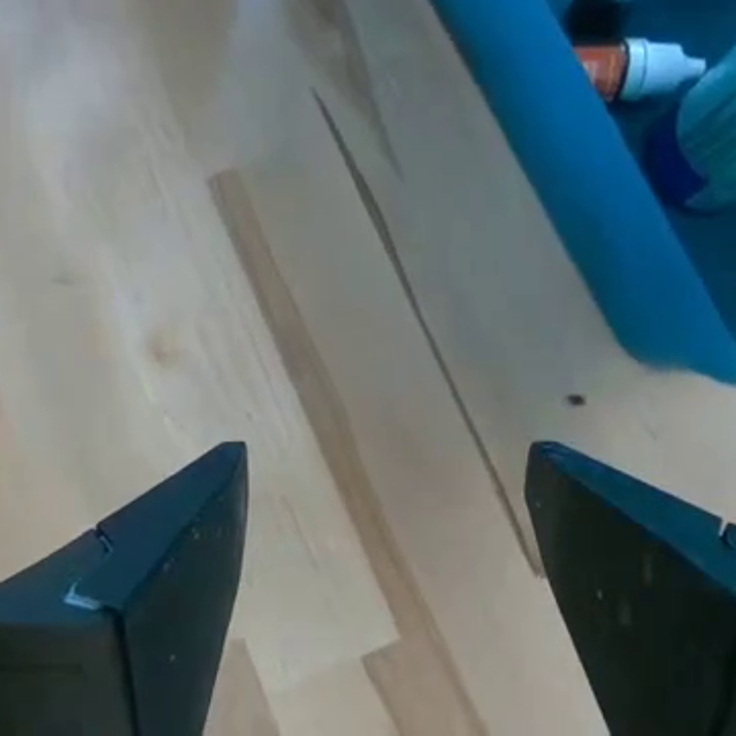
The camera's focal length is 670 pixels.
<question>Relative to the hand, does the bottle near (636, 68) fall on the left or right? Answer in a sentence.</question>
<answer>It's right for the bottle near (636, 68).</answer>
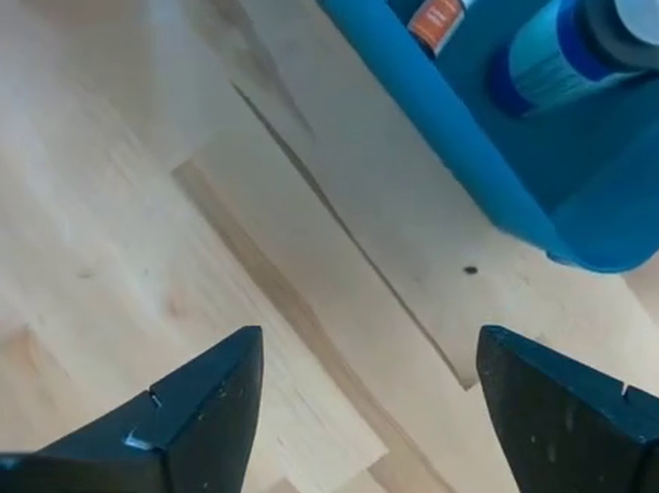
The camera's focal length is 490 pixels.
<question>Relative to the hand, does the bottle near (590, 42) fall on the left or right? Answer in a sentence.</question>
<answer>It's right for the bottle near (590, 42).</answer>
